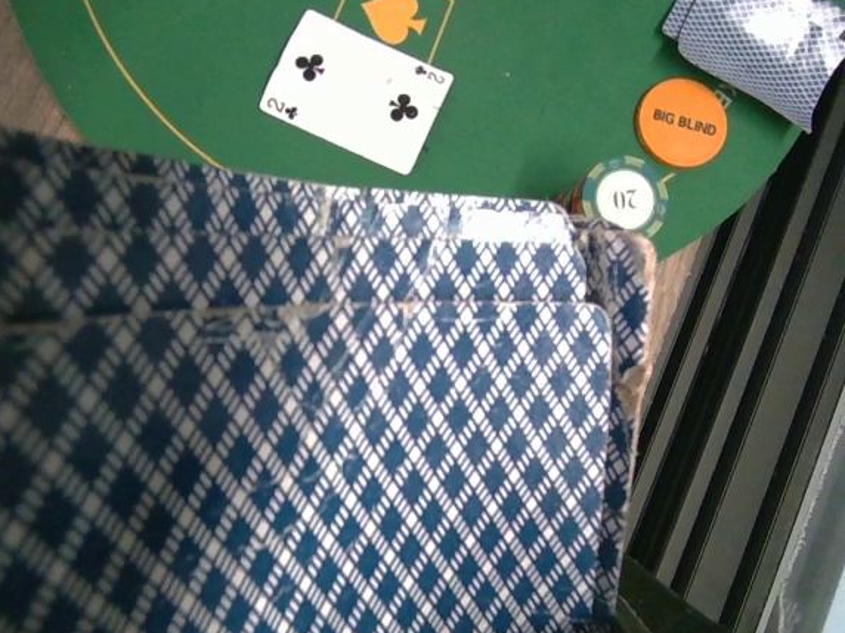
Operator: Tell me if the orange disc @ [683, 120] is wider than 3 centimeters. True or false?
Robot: True.
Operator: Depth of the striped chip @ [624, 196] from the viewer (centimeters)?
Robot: About 25.2 centimeters.
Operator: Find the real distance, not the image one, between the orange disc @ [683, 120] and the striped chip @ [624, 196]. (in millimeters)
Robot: About 91 millimeters.
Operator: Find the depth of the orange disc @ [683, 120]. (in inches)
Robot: About 11.9 inches.
